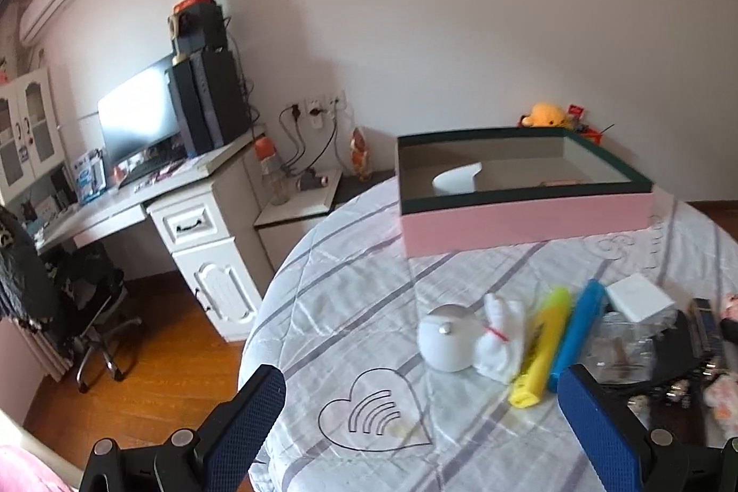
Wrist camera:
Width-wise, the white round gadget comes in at 1.5 inches.
